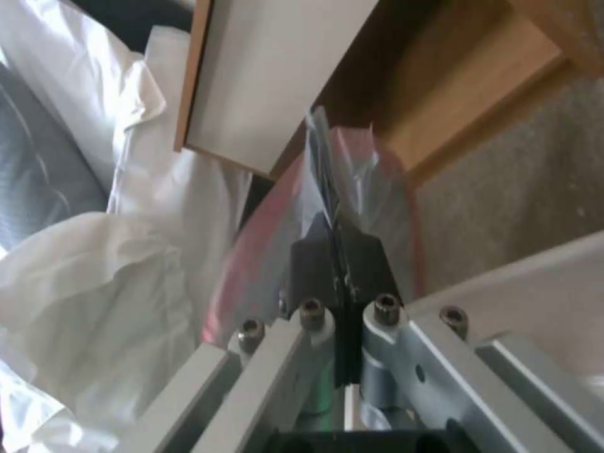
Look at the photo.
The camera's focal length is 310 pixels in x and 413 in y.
### Distance of the surface at [146, 380] relative to the surface at [95, 115] in centimeters? Number only.
43.0

### Range to the surface at [77, 274] in centimeters? Number only.
38.4

### Say which is more distant from the camera: the surface at [99, 27] or the surface at [183, 281].
surface at [99, 27]

